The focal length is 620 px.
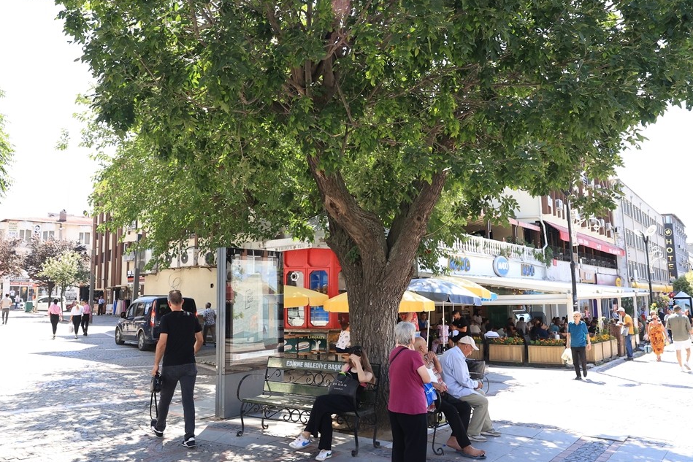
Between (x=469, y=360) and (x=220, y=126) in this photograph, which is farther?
(x=469, y=360)

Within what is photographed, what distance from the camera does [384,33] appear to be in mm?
7517

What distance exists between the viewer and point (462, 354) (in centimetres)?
815

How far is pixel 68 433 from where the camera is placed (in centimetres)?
859

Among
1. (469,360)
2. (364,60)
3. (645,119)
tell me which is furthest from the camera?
(469,360)

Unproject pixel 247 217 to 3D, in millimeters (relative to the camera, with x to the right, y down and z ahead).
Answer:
(-2378, -319, 14906)

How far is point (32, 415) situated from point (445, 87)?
8102mm

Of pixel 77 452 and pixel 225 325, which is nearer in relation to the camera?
pixel 77 452

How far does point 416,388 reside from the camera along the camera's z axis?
605 cm

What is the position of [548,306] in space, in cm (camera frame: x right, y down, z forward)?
(1139, 427, 3503)

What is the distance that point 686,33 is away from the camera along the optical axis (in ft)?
22.7

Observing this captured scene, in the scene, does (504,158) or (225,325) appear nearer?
(504,158)

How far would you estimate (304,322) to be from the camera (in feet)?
70.3

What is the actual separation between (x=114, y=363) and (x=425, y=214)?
12244mm

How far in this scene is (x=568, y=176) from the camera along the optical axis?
8.92m

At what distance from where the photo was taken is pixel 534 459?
23.5ft

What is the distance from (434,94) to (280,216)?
4984mm

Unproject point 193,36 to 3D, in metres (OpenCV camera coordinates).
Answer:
(-2.07, -2.62, 8.28)

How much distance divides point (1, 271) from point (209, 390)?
55.1 meters

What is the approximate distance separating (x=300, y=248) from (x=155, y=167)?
8516 millimetres

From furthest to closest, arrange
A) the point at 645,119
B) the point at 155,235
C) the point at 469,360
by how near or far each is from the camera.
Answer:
1. the point at 155,235
2. the point at 469,360
3. the point at 645,119

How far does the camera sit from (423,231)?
9.19 m

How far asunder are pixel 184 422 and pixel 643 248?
6921 cm
